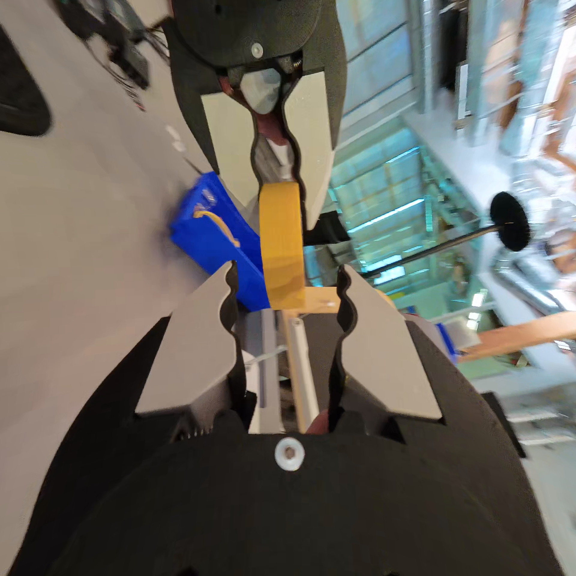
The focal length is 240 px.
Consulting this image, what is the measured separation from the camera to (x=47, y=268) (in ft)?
0.87

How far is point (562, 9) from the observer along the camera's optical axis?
1.72 meters

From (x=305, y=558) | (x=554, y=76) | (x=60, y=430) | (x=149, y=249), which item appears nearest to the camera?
(x=305, y=558)

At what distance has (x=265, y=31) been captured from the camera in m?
0.12

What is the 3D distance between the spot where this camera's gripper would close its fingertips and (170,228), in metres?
0.39

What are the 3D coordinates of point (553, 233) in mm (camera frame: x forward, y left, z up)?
(2732, -3000, 619)

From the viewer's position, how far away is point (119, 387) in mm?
66

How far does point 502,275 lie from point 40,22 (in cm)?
418.0

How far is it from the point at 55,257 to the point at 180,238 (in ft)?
0.63

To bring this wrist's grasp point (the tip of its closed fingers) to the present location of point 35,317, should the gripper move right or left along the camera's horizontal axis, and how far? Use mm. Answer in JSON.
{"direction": "left", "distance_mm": 251}

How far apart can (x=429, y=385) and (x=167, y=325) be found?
86 millimetres

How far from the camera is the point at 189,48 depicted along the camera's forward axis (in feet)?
0.41

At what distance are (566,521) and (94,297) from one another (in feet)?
15.70

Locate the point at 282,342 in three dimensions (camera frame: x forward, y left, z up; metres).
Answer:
(1.421, 0.034, -0.318)

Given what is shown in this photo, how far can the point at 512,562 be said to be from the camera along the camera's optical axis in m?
0.04

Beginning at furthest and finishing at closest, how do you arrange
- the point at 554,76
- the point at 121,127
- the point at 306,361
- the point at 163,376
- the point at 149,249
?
1. the point at 554,76
2. the point at 121,127
3. the point at 149,249
4. the point at 306,361
5. the point at 163,376

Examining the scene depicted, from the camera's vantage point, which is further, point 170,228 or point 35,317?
point 170,228

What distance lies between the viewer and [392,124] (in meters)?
4.52

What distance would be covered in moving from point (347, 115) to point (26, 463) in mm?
5707

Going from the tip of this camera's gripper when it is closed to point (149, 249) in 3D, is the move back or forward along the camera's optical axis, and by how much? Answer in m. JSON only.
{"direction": "forward", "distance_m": 0.245}

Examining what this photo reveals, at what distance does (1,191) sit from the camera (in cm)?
25.2

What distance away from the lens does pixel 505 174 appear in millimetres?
2874

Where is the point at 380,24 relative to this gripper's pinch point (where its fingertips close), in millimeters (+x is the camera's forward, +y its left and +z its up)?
(3532, -1415, 4003)

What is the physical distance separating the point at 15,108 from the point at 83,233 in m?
0.15

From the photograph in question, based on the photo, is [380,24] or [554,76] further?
[380,24]

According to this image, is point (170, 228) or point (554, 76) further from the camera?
point (554, 76)

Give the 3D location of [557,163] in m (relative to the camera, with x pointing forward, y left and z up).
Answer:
(2.286, -2.547, 1.177)
